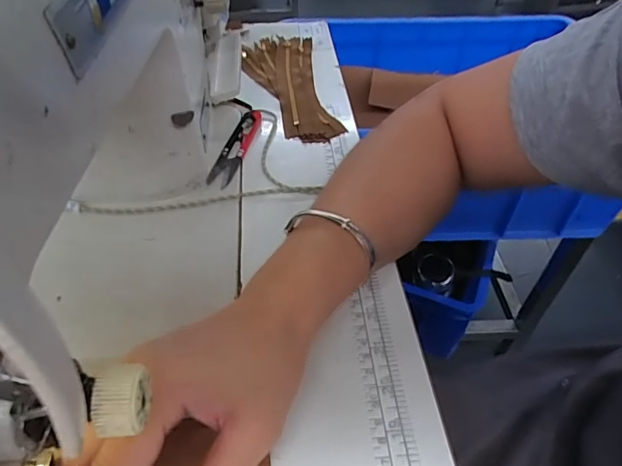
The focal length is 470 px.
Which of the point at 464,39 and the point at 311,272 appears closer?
the point at 311,272

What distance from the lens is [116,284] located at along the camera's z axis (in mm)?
318

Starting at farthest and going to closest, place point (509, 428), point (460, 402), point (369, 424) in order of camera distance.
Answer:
point (460, 402), point (509, 428), point (369, 424)

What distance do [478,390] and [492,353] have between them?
0.62 metres

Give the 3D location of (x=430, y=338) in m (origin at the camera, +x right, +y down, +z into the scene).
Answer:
(0.214, 0.189, 0.852)

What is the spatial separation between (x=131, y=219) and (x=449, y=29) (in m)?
0.67

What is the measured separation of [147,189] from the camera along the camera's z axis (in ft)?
1.22

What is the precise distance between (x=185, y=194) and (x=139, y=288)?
94mm

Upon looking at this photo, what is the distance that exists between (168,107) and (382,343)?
216mm

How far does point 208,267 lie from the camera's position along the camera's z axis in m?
0.33

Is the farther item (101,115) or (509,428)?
(509,428)

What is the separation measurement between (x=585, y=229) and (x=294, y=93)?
1.651ft

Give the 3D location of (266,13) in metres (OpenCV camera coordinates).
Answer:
(-0.205, -1.002, 2.132)

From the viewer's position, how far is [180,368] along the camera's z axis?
0.20m

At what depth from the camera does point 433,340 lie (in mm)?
858

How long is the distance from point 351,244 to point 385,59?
0.64 metres

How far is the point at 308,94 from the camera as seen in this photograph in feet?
1.61

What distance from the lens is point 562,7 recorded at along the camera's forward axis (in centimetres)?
211.7

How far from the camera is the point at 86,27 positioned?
0.544 ft

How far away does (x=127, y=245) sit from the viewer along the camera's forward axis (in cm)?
34.8

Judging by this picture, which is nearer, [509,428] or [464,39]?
[509,428]

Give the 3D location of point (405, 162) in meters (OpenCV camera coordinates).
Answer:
(0.062, -0.046, 0.312)

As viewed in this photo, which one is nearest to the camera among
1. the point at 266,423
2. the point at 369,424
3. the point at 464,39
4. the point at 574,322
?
the point at 266,423
